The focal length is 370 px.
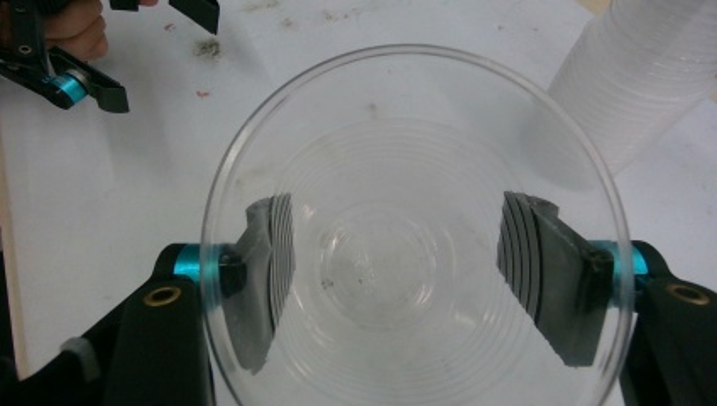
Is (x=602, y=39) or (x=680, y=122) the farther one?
(x=680, y=122)

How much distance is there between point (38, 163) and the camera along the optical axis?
264mm

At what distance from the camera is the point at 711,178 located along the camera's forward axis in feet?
0.847

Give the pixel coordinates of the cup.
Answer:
[413, 246]

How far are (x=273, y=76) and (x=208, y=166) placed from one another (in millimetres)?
97

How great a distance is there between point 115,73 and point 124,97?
129 mm

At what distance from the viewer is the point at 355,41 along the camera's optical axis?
32.7cm

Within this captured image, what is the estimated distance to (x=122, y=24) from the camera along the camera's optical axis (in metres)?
0.339

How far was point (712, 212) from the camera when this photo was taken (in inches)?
9.66

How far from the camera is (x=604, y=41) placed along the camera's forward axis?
0.603 ft

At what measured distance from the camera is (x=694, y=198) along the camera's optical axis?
9.85 inches

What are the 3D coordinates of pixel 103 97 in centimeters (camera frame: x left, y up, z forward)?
(14.4, 6.0, 20.7)

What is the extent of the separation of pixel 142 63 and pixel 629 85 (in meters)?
0.352

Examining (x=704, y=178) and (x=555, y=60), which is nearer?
(x=704, y=178)

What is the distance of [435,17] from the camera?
34.4 cm

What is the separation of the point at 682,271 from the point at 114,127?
0.404 meters

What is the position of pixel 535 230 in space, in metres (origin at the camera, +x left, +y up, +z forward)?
(-0.037, -0.006, 0.076)

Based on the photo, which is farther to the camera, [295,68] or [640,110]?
[295,68]
